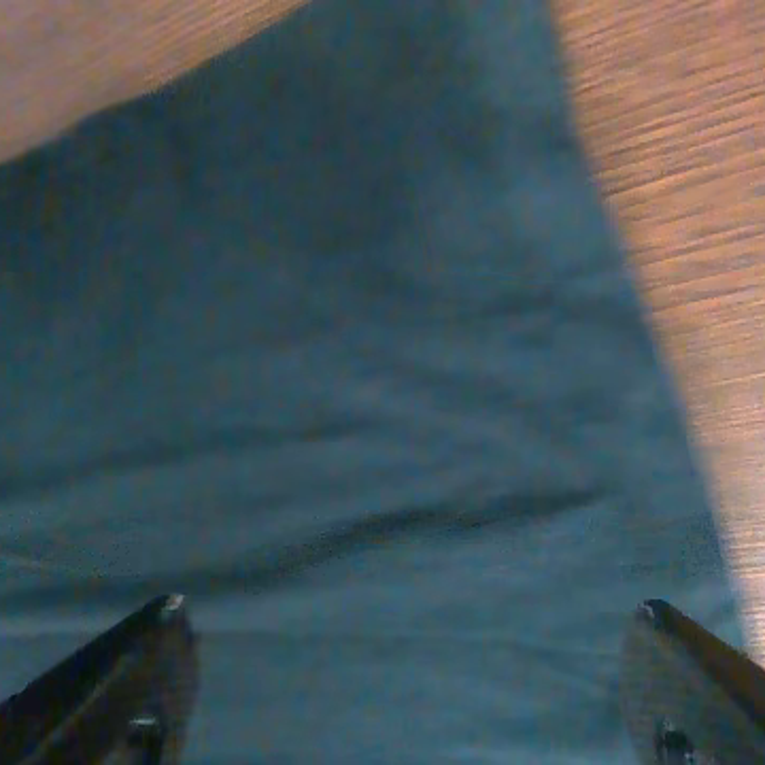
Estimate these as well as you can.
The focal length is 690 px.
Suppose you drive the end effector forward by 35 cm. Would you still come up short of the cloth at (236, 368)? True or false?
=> false
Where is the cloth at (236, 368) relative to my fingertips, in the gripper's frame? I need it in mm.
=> left by 59 mm, down by 22 mm, forward by 142 mm
